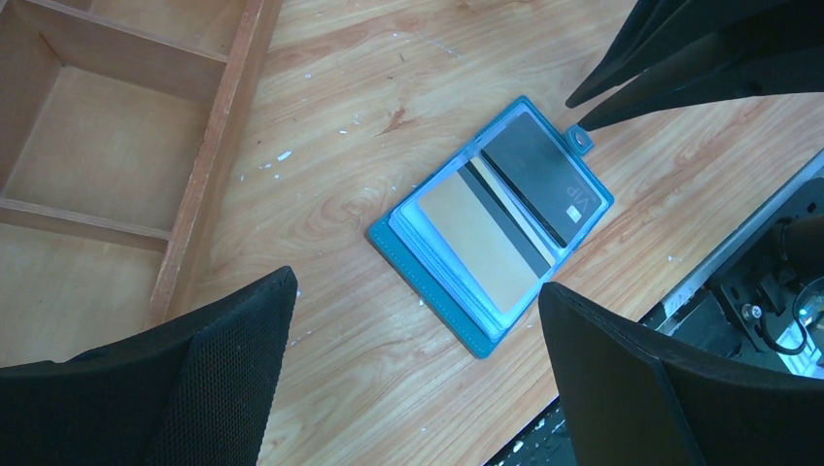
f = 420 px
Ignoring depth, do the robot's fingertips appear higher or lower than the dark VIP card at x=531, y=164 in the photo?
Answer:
lower
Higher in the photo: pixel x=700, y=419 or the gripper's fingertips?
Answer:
the gripper's fingertips
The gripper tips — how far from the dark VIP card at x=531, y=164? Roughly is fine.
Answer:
7 inches
